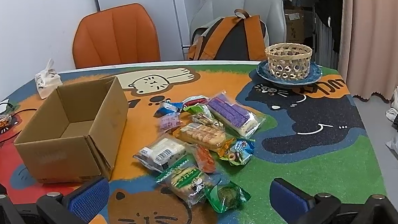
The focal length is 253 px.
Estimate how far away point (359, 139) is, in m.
0.38
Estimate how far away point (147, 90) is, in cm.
65.3
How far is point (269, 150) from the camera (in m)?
0.40
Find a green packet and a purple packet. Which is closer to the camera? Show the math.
Green packet: pixel (226, 196), depth ≈ 30.1 cm
Purple packet: pixel (233, 114), depth ≈ 45.3 cm
Comparison: 30.1 < 45.3
Closer to the camera: green packet
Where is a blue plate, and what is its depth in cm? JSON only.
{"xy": [289, 82], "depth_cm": 51.7}
